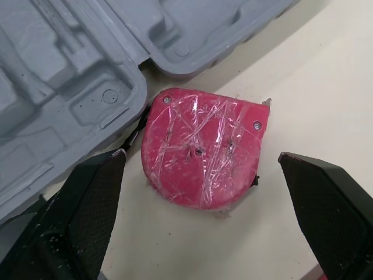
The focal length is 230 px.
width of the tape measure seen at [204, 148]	5.7 centimeters
